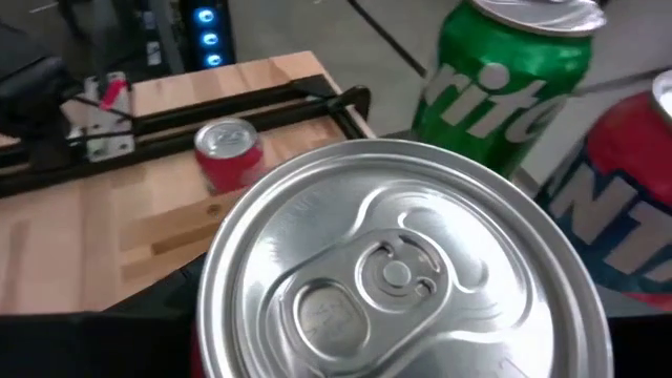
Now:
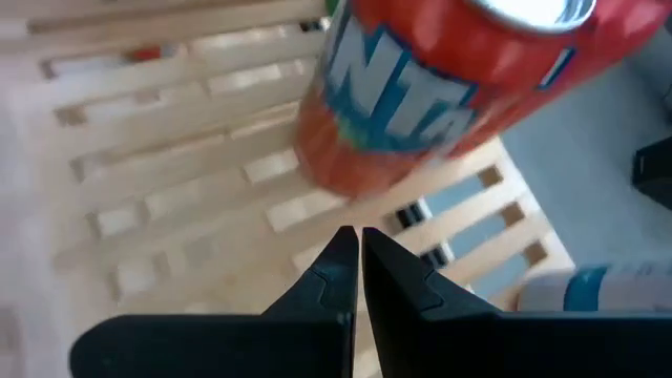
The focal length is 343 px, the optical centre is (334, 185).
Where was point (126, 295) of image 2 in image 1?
out of view
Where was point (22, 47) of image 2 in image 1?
[145, 267]
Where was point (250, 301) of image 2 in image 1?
out of view
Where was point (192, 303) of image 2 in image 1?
out of view
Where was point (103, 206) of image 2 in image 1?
out of view
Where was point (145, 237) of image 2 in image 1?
out of view
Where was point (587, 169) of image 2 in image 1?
out of view
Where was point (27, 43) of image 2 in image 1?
[149, 263]
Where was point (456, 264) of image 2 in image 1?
out of view
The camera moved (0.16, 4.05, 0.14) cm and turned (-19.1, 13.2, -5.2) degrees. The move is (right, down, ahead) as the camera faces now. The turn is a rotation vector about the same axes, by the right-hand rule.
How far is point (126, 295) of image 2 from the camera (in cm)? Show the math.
In image 1: out of view, so can't triangulate
Estimated depth ~ 14.1 cm
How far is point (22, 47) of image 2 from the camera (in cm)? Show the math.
In image 1: (145, 267)
Lens distortion: small
Without the rotation = (145, 267) rotated by (19.1, -13.2, 5.2) degrees = (26, 131)
Parallax in y = 131 - 47 = 84 px
Pixels from centre = 131 - 185 = -54 px
Depth = (focal length * move down - pixels from centre * move ahead) / parallax = (343 * 4.05 - (-54) * 0.14) / 84 = (1389.15 - (-7.56)) / 84 = 1396.71 / 84 = 16.6 cm
